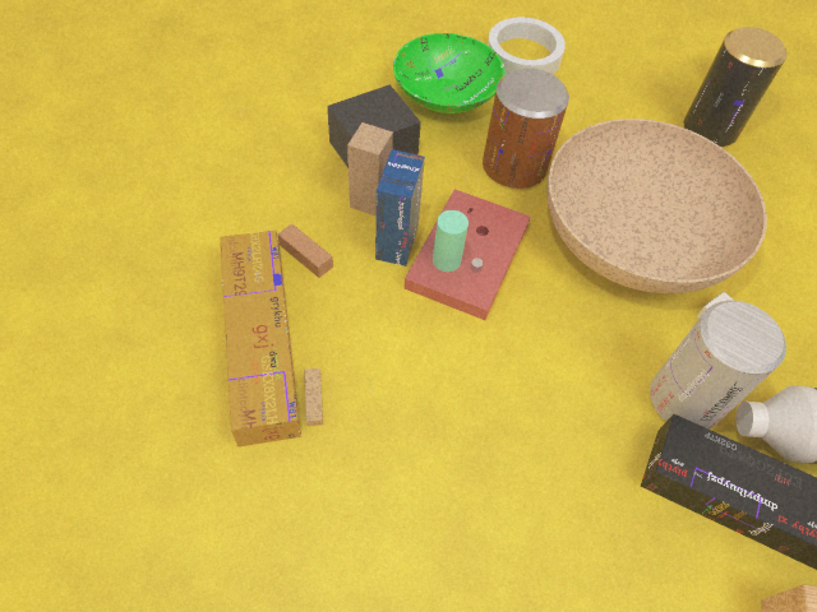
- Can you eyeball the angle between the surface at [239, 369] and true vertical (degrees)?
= 90
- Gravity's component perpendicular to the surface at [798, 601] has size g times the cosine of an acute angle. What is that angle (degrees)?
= 90
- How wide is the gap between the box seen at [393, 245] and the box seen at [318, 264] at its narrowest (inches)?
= 1.7
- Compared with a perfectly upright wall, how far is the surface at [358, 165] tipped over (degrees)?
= 0
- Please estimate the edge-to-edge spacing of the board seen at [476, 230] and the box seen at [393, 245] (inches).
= 0.4
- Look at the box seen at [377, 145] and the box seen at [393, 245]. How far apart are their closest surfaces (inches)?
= 0.5
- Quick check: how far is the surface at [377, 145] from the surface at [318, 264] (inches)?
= 5.0
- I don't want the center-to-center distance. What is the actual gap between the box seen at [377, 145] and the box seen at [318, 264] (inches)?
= 2.7
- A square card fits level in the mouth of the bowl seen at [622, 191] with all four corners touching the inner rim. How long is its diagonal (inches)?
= 8.3
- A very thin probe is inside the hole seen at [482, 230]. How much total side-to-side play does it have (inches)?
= 0.5
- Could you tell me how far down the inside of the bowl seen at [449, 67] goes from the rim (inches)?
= 1.5
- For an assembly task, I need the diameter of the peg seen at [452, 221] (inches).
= 1.1
